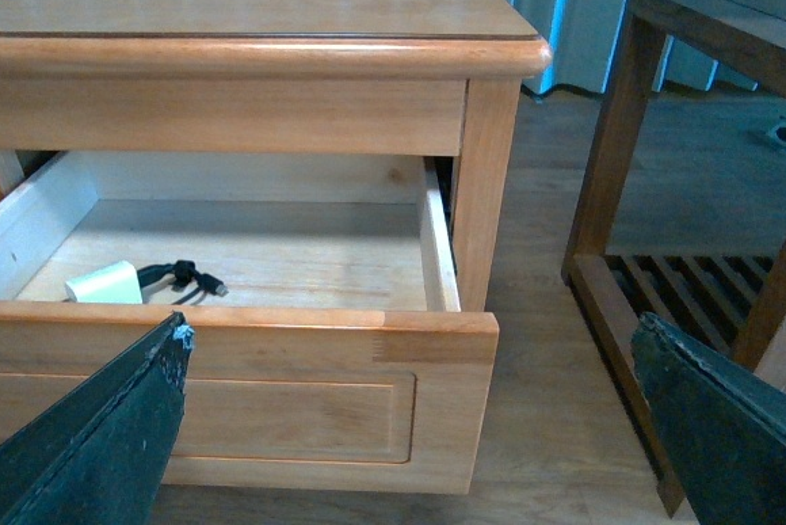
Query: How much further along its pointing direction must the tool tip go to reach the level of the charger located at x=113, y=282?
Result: Roughly 23.9 cm ahead of the tips.
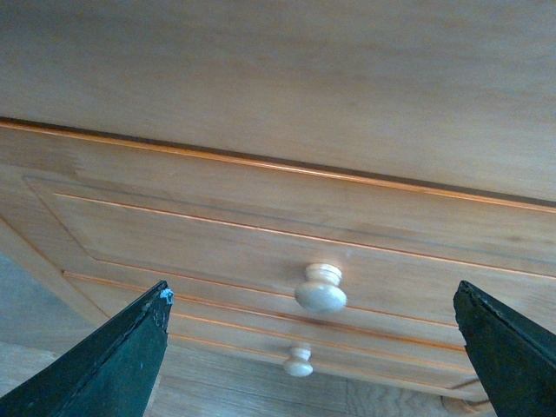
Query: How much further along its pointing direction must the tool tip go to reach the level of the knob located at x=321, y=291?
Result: Roughly 4.4 cm ahead of the tips.
